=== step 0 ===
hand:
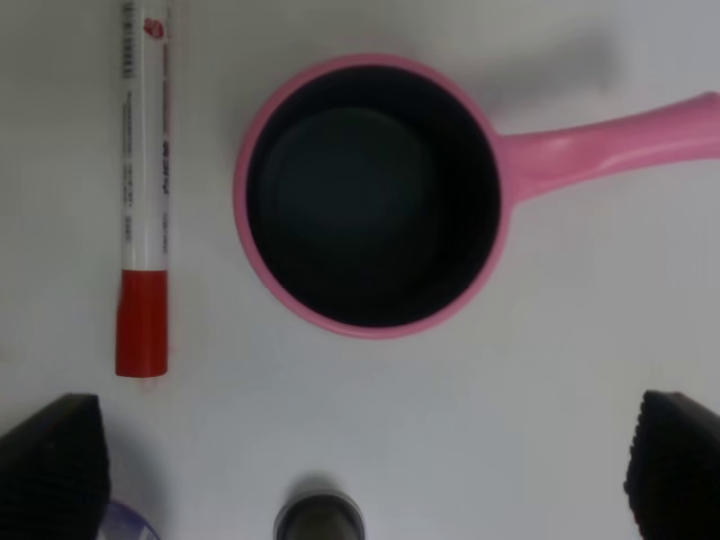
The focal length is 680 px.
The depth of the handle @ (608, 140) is 8 inches.
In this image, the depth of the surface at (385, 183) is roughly 10 inches.
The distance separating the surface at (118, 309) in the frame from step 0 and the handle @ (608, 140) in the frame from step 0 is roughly 7 inches.
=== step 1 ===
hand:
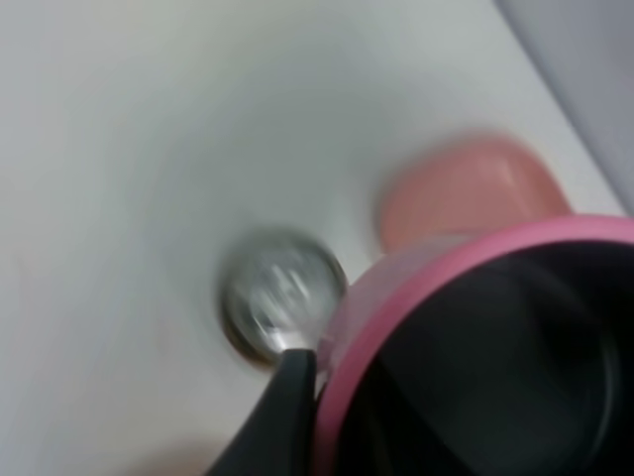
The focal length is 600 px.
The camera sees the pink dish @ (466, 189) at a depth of 17 inches.
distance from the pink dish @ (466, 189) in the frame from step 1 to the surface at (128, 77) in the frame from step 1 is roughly 10 inches
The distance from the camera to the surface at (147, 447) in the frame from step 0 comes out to 10 inches.
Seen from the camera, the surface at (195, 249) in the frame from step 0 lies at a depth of 10 inches.
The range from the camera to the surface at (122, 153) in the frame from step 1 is 16 inches.
